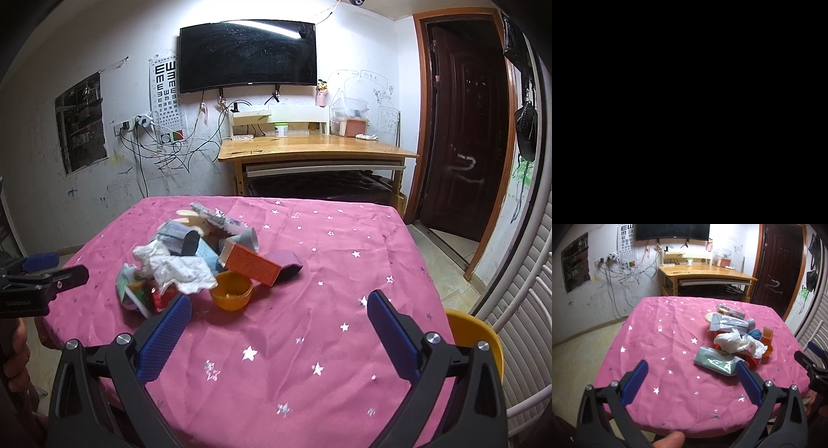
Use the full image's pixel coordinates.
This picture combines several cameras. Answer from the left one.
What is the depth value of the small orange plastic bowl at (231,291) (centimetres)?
20.4

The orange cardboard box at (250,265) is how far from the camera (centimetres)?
19.4

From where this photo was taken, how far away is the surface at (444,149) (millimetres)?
1274

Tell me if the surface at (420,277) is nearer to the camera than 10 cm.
no

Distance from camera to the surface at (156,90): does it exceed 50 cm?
yes

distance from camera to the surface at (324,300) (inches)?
7.8

